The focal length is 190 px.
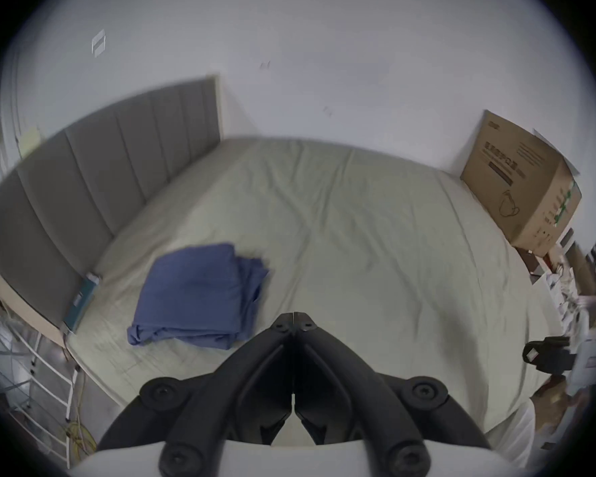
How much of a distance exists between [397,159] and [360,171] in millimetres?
365

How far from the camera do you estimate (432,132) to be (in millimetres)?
786

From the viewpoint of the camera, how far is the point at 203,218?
1.526ft

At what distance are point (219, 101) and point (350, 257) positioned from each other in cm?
103.4

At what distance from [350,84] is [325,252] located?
856 mm

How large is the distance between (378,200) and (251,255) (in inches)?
16.92

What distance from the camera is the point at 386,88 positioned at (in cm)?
68.5

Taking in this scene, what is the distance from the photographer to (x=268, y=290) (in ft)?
1.12

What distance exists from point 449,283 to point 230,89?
1224 millimetres

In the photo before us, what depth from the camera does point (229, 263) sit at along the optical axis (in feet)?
1.05

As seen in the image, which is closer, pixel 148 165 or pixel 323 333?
pixel 323 333

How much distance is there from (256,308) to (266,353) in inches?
10.34

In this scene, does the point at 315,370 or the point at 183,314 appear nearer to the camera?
the point at 315,370

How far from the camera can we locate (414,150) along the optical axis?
0.89 m

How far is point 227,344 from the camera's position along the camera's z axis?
0.825ft

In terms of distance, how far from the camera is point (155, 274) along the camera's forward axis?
0.29 meters

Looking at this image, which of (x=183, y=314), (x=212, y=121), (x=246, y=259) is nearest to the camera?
(x=183, y=314)

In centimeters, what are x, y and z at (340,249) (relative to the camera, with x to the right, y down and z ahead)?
(9.5, 2.4, 42.1)

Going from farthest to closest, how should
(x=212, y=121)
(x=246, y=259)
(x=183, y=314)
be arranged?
(x=212, y=121) → (x=246, y=259) → (x=183, y=314)

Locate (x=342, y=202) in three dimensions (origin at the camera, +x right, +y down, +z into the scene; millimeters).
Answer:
(132, -104, 544)

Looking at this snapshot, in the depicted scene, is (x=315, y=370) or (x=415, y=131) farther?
(x=415, y=131)

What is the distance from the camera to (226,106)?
83.9 cm

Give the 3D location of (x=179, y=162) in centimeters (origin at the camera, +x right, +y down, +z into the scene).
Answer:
(-47.5, -30.4, 63.3)
